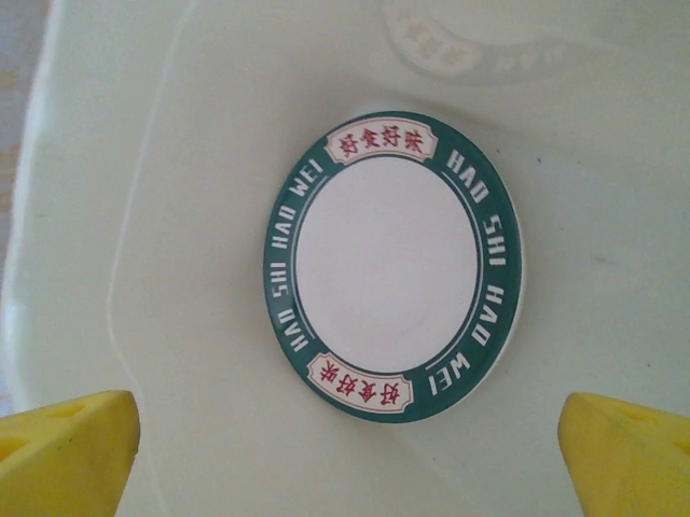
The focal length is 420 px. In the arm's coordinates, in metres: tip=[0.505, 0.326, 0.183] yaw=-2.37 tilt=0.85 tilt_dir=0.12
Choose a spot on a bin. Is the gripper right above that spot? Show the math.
Bin: at (129, 215)
Going straight down, the gripper lands at: (556, 329)
Error right in the image ≈ -0.183 m
Error up in the image ≈ 0.059 m
Image right, in the arm's axes = (cos(yaw), sin(yaw)) = (cos(-2.37), sin(-2.37)) = (-0.717, -0.697)
Image up, in the arm's axes = (-sin(yaw), cos(yaw)) = (0.697, -0.717)
Move = error right × image right + error up × image up = -0.183 × (-0.717, -0.697) + 0.059 × (0.697, -0.717) = (0.172, 0.085) m
Target = tip + move = (0.505, 0.326) + (0.172, 0.085) = (0.677, 0.411) m
Distance to move = √(0.172² + 0.085²) = 0.192 m
Lined up (within 0.02 m)? 0.192 ≥ 0.02, so no
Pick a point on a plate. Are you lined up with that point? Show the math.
Plate: at (394, 259)
Going straight down, the gripper lands at: (556, 329)
Error right in the image ≈ -0.080 m
Error up in the image ≈ 0.035 m
Image right, in the arm's axes = (cos(yaw), sin(yaw)) = (cos(-2.37), sin(-2.37)) = (-0.717, -0.697)
Image up, in the arm's axes = (-sin(yaw), cos(yaw)) = (0.697, -0.717)
Move = error right × image right + error up × image up = -0.080 × (-0.717, -0.697) + 0.035 × (0.697, -0.717) = (0.082, 0.031) m
Target = tip + move = (0.505, 0.326) + (0.082, 0.031) = (0.587, 0.357) m
Distance to move = √(0.082² + 0.031²) = 0.088 m
Lined up (within 0.02 m)? 0.088 ≥ 0.02, so no
